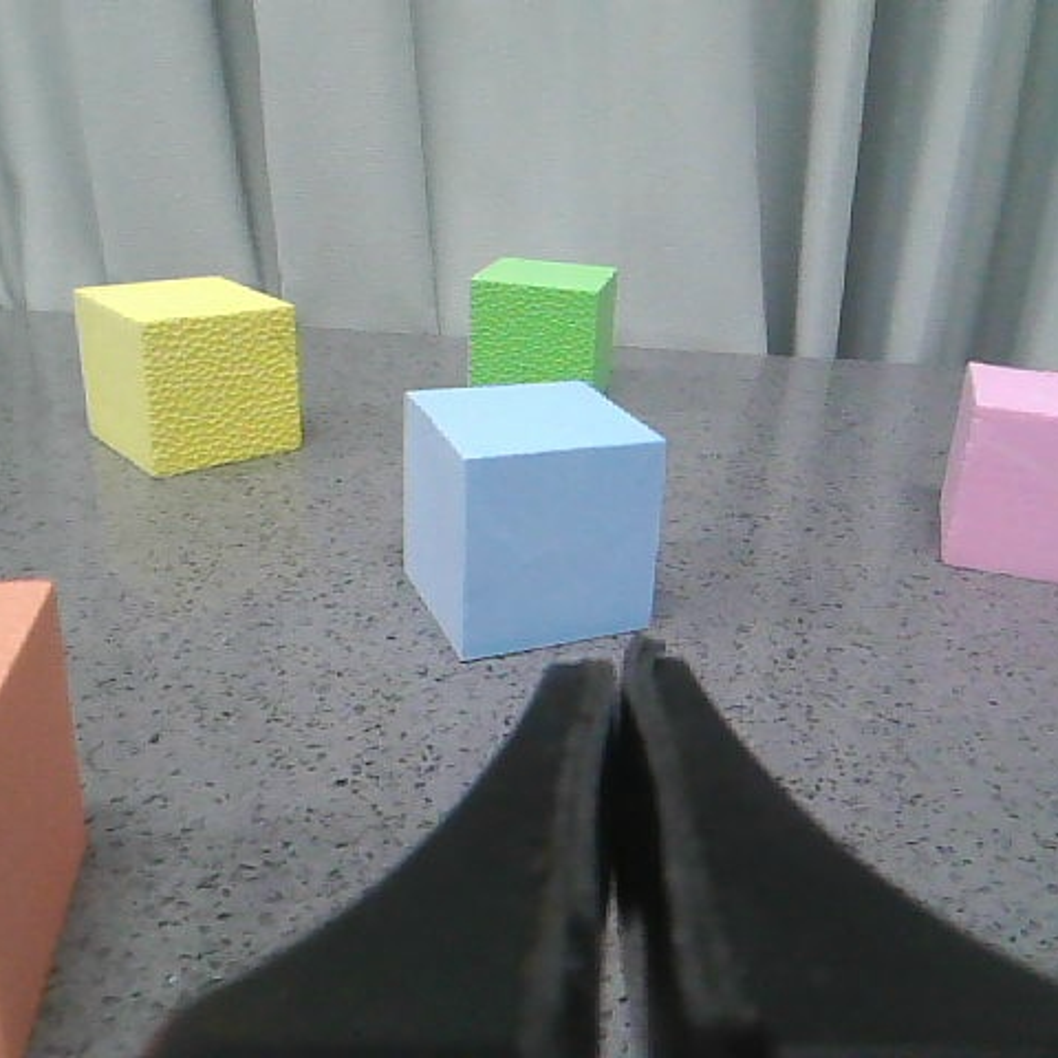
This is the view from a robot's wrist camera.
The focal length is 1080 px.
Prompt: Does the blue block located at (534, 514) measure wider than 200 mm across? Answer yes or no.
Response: no

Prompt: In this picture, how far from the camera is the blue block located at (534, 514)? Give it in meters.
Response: 0.293

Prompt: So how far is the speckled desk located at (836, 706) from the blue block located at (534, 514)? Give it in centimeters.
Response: 9.7

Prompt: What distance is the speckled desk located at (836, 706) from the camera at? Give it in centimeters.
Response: 29.3

